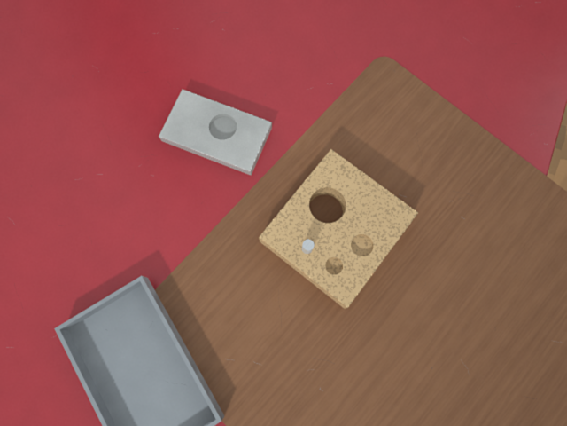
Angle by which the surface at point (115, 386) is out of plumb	90 degrees
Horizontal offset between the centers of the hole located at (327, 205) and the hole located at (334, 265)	5.1 cm
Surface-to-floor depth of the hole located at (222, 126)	0.7 cm
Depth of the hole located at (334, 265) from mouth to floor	0.6 cm
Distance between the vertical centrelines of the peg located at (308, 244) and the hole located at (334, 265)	2.6 cm
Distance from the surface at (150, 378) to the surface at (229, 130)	22.2 cm
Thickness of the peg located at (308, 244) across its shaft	0.9 cm
